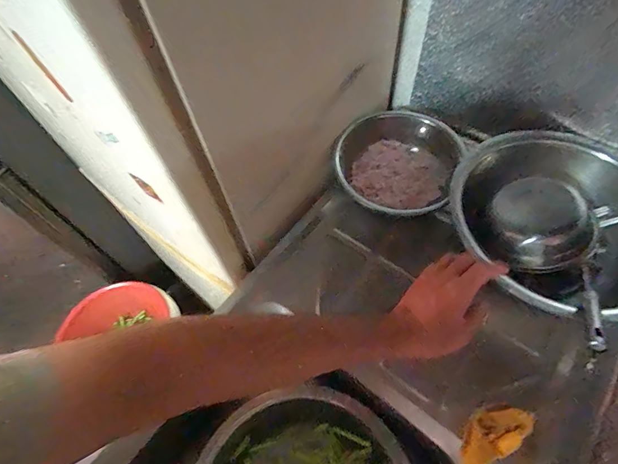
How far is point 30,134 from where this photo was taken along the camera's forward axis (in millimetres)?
750

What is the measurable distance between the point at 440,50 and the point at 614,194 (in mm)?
402

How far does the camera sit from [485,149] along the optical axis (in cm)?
60.4

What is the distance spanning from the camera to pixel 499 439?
440 millimetres

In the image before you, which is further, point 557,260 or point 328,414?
point 328,414

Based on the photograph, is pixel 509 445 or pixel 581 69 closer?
pixel 509 445

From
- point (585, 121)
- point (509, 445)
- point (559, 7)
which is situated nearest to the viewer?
point (509, 445)

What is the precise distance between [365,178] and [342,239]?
0.13 metres

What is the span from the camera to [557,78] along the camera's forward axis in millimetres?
570

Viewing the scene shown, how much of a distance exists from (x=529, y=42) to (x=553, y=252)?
33.9 centimetres

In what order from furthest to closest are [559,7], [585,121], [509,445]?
[585,121] > [559,7] > [509,445]

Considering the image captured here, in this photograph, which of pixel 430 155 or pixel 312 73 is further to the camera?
pixel 430 155

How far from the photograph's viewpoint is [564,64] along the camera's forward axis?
55.0cm

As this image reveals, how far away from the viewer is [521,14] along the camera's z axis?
1.793 feet

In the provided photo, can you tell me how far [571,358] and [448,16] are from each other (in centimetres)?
59.4

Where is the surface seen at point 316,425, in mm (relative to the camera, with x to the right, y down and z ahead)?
(14, 321, 597)

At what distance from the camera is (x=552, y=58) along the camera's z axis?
1.829 ft

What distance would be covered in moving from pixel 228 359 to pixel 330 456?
8.91 inches

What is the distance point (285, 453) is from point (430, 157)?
588mm

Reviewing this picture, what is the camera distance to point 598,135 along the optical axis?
591 mm

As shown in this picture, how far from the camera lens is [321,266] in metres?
0.63

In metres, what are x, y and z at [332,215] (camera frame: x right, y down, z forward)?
(0.043, -0.030, 0.651)

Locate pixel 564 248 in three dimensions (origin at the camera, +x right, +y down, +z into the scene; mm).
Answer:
(381, 25, 518)
